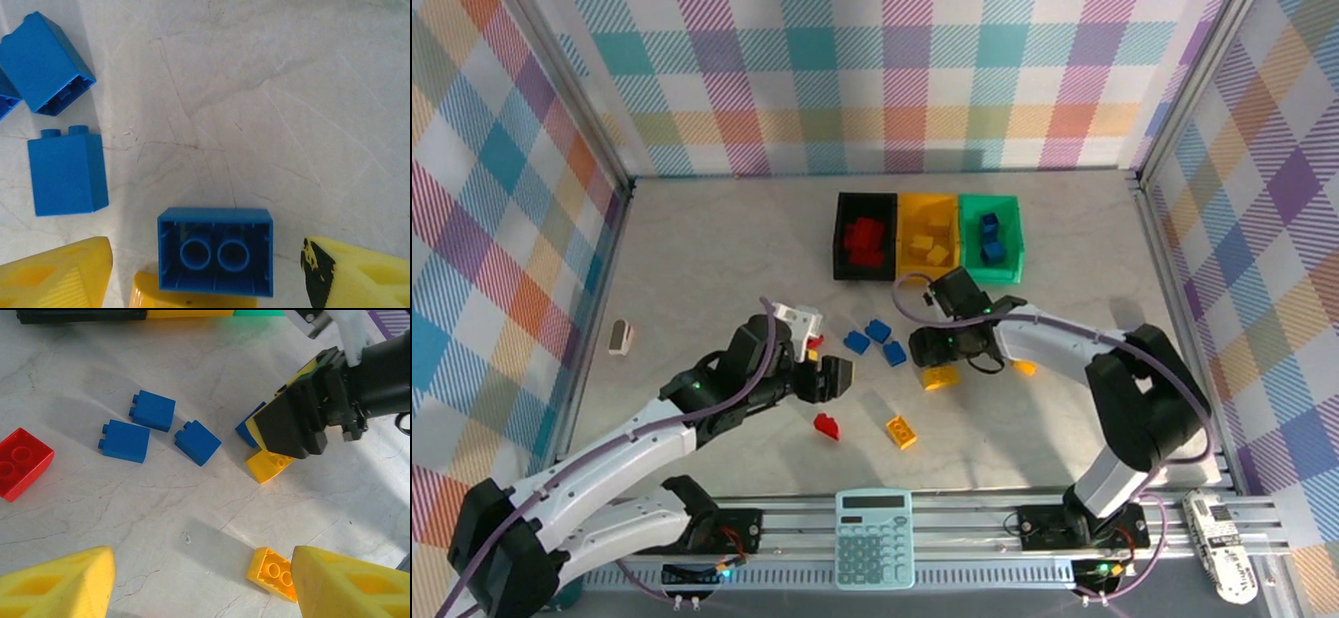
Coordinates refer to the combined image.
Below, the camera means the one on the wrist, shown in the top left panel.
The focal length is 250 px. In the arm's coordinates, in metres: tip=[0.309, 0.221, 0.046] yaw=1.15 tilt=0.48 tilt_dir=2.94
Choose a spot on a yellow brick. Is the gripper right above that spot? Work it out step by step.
Yellow brick: at (144, 292)
Spot straight below the gripper: (209, 237)
Error right in the picture ≈ -0.032 m
Error up in the picture ≈ -0.029 m
Picture right, in the arm's axes = (cos(yaw), sin(yaw)) = (cos(1.15), sin(1.15)) = (0.408, 0.913)
Picture up, in the arm's axes = (-sin(yaw), cos(yaw)) = (-0.913, 0.408)
Move = error right · picture right + error up · picture up = -0.032 · (0.408, 0.913) + (-0.029) · (-0.913, 0.408) = (0.013, -0.041) m
New position = tip + move = (0.309, 0.221) + (0.013, -0.041) = (0.322, 0.180) m
Distance to move = √(0.013² + (-0.041)²) = 0.043 m
Lined up (within 0.02 m)? 0.043 ≥ 0.02, so no
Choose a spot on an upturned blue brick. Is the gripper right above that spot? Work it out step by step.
Upturned blue brick: at (215, 250)
Spot straight below the gripper: (209, 237)
Error right in the picture ≈ 0.001 m
Error up in the picture ≈ -0.007 m
Picture right, in the arm's axes = (cos(yaw), sin(yaw)) = (cos(1.15), sin(1.15)) = (0.408, 0.913)
Picture up, in the arm's axes = (-sin(yaw), cos(yaw)) = (-0.913, 0.408)
Move = error right · picture right + error up · picture up = 0.001 · (0.408, 0.913) + (-0.007) · (-0.913, 0.408) = (0.007, -0.002) m
New position = tip + move = (0.309, 0.221) + (0.007, -0.002) = (0.316, 0.219) m
Distance to move = √(0.007² + (-0.002)²) = 0.007 m
Lined up (within 0.02 m)? 0.007 < 0.02, so yes
